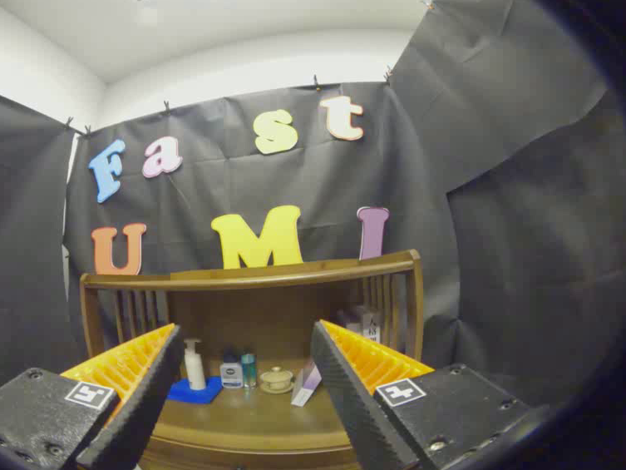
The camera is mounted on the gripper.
1. Need to know the nearer one: the leaning pale box near (305, 384) or the point at (359, 220).
the leaning pale box near (305, 384)
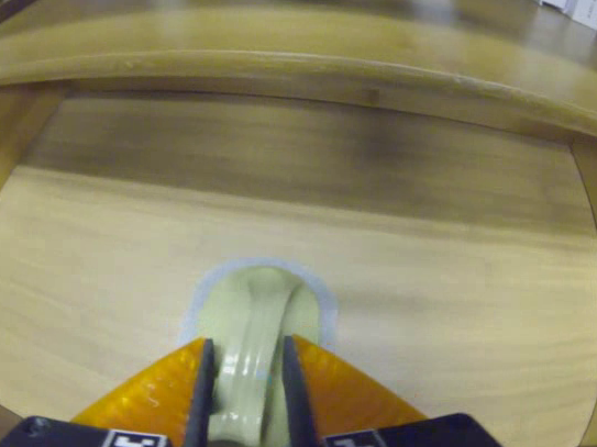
2. Need to know the nearer one: the point at (523, 344) or the point at (478, 48).
the point at (478, 48)
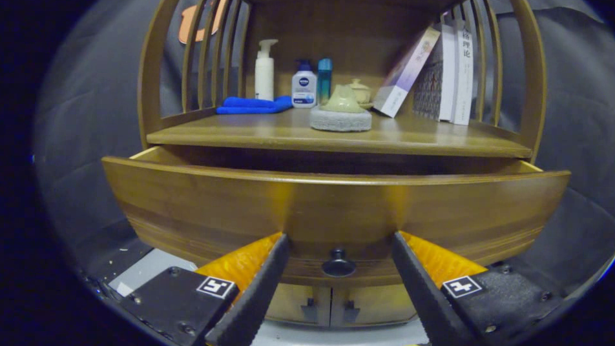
3. Need to know the nearer one: the wooden drawer near (334, 209) or the white pump bottle near (265, 71).
the wooden drawer
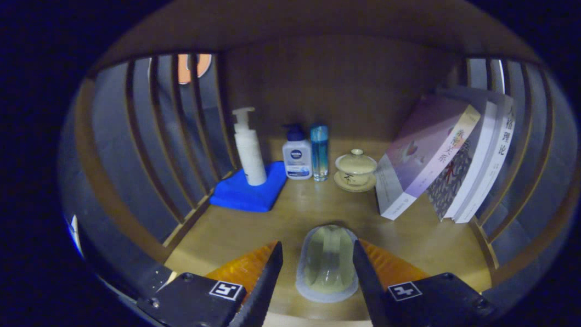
4. Need to know the nearer one: the lidded cup near (355, 170) or the point at (435, 255).
the point at (435, 255)
